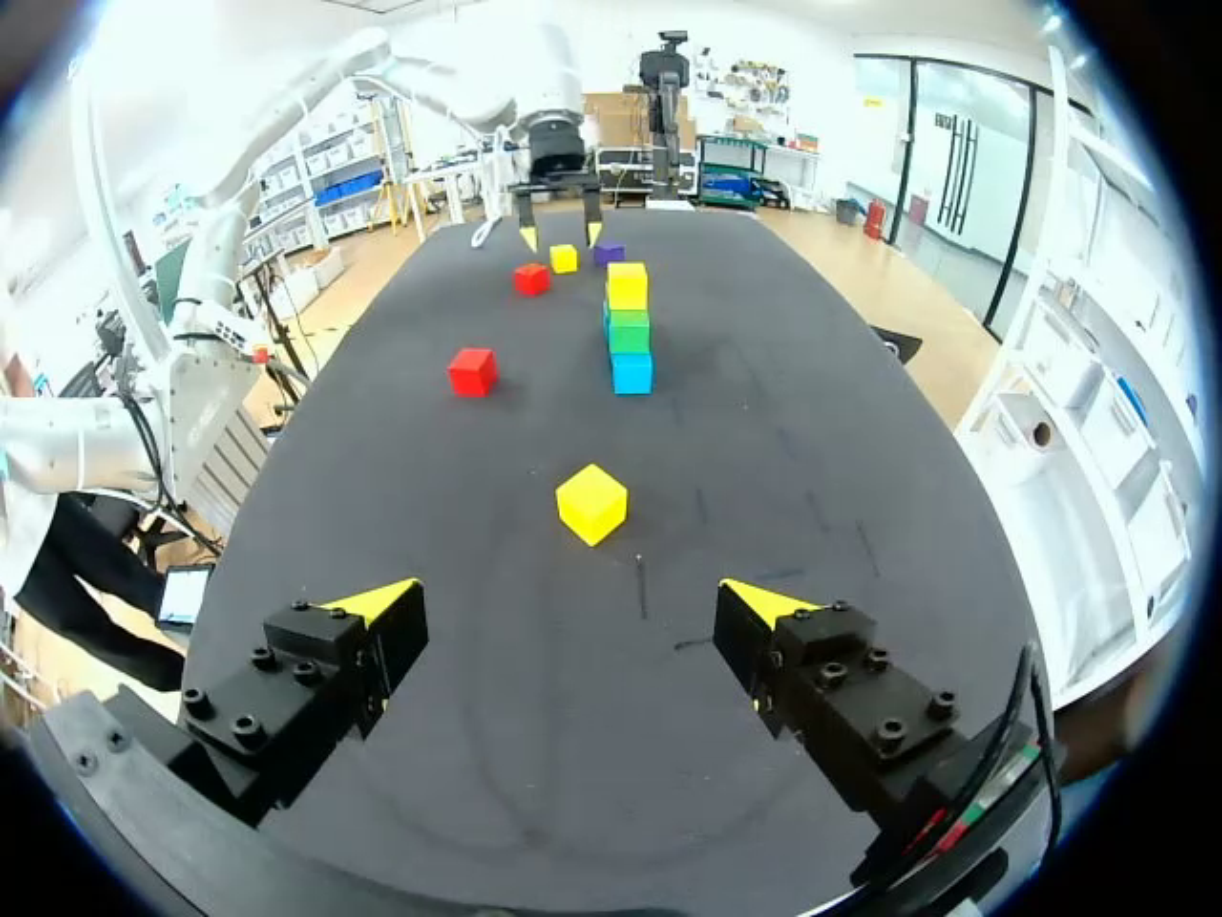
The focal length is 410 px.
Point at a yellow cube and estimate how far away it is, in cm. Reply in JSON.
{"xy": [592, 501], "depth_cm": 22.4}
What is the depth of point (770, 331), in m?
0.39
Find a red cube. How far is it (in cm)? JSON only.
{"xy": [472, 371], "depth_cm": 32.0}
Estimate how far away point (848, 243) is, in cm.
275.5
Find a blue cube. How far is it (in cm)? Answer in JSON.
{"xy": [631, 367], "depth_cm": 31.5}
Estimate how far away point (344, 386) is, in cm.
37.3
